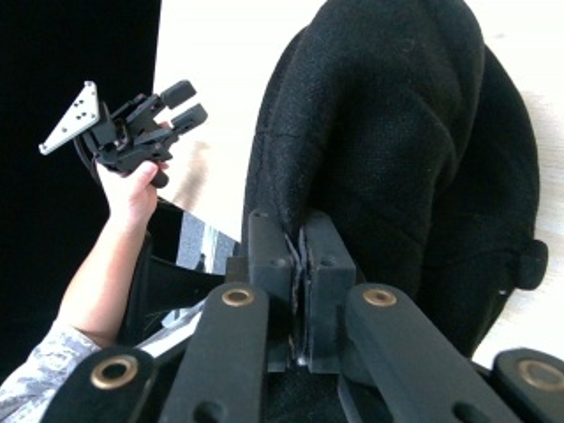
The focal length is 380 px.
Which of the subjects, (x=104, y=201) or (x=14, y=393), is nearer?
(x=14, y=393)

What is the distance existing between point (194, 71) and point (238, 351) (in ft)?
1.790

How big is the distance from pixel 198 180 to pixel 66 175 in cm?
87.1

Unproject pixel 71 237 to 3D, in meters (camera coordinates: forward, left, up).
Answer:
(1.271, 0.734, -0.089)

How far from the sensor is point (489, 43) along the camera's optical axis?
26.3 centimetres

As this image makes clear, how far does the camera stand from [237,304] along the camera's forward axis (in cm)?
7.1

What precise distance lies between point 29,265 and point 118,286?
3.069 ft

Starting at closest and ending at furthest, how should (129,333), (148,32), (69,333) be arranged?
1. (69,333)
2. (129,333)
3. (148,32)

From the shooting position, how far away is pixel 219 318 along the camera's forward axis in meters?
0.067

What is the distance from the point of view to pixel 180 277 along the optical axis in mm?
651

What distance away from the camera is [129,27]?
1.150 metres

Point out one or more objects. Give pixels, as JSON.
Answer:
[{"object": "hat", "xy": [397, 133]}]

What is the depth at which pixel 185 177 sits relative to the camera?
22.36 inches

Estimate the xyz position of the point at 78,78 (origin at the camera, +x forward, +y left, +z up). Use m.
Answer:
(1.109, 0.619, 0.404)

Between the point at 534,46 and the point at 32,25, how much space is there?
1202mm

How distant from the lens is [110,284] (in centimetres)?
50.7

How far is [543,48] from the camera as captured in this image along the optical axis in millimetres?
240

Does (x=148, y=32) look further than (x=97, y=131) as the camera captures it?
Yes
